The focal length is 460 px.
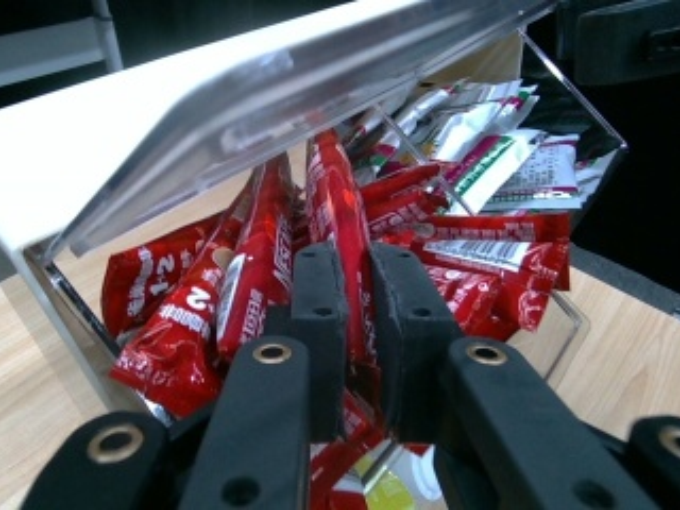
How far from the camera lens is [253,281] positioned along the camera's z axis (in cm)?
10.3

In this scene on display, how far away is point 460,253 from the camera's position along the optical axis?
0.151 meters

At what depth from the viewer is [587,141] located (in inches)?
10.16

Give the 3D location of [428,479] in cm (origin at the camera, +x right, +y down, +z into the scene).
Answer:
(4.4, 11.4, 23.8)

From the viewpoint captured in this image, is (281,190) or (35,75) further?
(35,75)

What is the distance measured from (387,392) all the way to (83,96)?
12.8 cm

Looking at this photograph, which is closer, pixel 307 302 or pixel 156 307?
pixel 307 302

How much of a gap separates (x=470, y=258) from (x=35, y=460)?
31.4 cm

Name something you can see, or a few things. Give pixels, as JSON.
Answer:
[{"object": "raised lid", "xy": [281, 96]}]

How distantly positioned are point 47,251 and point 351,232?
66 mm

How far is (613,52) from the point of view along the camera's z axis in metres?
0.157

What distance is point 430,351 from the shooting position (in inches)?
2.98

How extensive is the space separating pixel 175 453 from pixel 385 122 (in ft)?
0.597

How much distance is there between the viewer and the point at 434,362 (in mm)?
76

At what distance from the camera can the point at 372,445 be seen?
0.092m

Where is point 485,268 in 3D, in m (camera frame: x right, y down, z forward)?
(0.044, 0.004, 0.144)

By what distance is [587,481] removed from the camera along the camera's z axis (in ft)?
0.159

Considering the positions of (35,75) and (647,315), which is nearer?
(647,315)
